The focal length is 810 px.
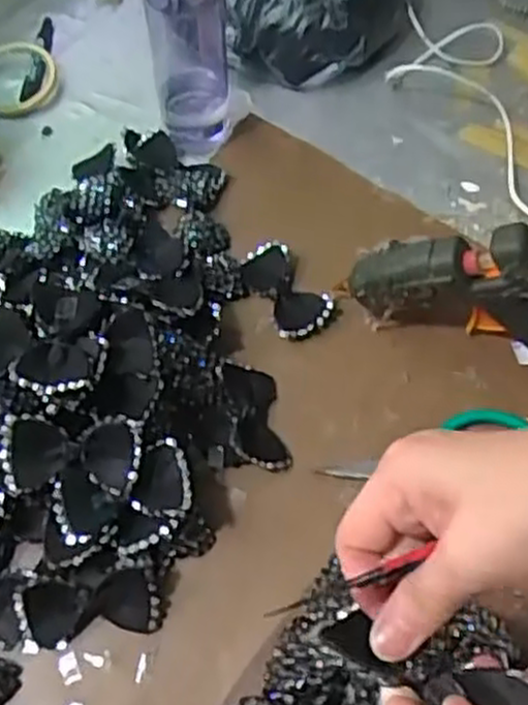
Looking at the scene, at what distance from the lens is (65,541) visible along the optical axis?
543 mm

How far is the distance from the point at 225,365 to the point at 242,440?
0.072 metres

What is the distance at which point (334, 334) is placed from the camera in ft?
2.287

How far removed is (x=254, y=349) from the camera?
68.7cm

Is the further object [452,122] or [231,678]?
[452,122]

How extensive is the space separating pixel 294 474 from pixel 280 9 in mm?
466

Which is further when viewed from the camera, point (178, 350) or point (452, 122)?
point (452, 122)

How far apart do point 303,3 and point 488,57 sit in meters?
0.216

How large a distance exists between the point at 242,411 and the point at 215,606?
0.148 metres

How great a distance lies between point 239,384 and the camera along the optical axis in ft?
2.160

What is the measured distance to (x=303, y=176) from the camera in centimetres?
79.2

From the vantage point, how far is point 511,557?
0.297m

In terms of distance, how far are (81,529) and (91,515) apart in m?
0.012

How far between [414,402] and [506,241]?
15.3 centimetres

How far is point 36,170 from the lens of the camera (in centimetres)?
79.5

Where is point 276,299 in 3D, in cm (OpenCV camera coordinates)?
(1.1, -4.7, 70.5)

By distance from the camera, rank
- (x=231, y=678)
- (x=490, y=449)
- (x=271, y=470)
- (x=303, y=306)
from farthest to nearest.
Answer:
1. (x=303, y=306)
2. (x=271, y=470)
3. (x=231, y=678)
4. (x=490, y=449)

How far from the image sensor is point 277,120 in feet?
2.729

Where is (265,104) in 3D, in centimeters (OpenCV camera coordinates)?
(0.1, -26.1, 83.7)

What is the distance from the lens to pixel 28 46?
0.857m

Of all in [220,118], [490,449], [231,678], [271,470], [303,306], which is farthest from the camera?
[220,118]

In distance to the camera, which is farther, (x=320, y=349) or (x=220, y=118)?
(x=220, y=118)

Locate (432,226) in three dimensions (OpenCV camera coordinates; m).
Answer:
(0.160, -0.119, 0.755)
